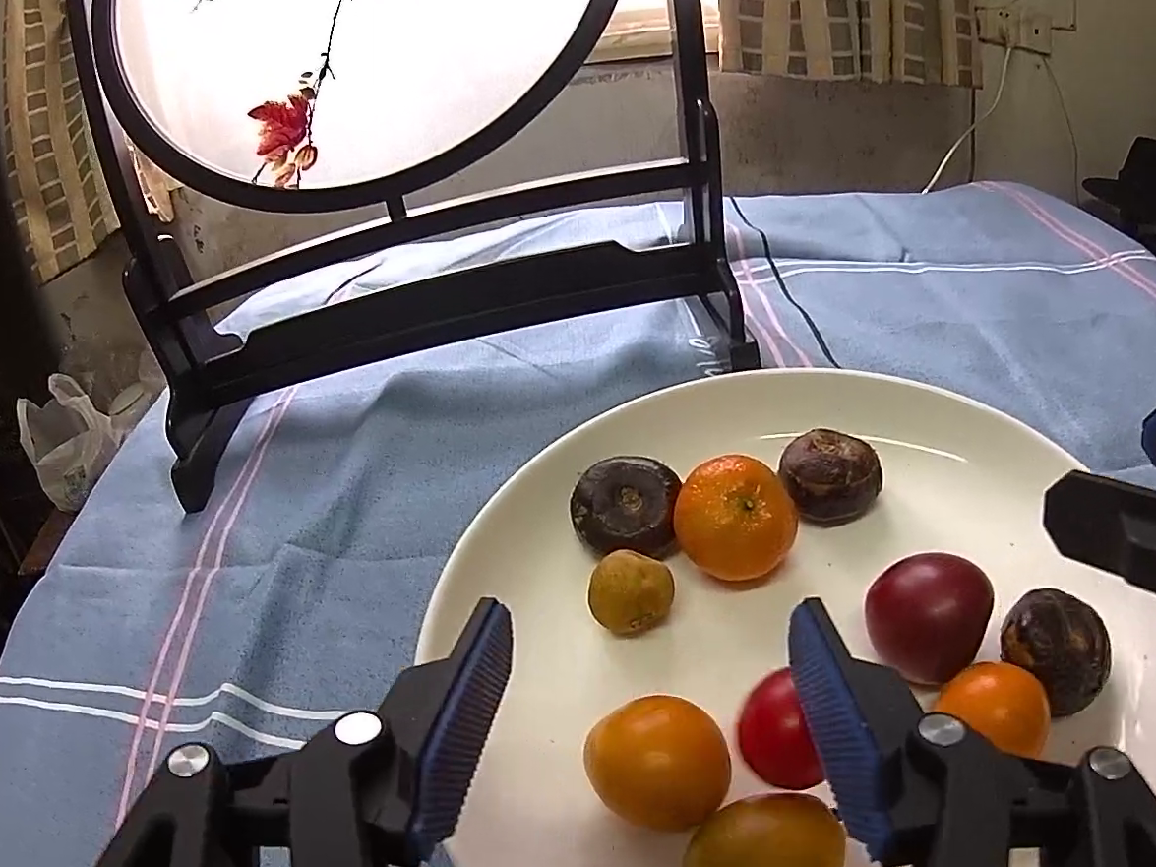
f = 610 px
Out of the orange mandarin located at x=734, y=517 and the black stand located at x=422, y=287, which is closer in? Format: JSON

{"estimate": "orange mandarin"}

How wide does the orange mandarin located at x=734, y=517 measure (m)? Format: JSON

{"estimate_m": 0.044}

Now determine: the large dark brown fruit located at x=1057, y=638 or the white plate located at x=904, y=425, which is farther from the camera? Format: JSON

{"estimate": "white plate"}

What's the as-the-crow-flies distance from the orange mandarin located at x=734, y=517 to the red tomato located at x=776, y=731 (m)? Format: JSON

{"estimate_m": 0.072}

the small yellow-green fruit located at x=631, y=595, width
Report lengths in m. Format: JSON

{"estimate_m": 0.028}

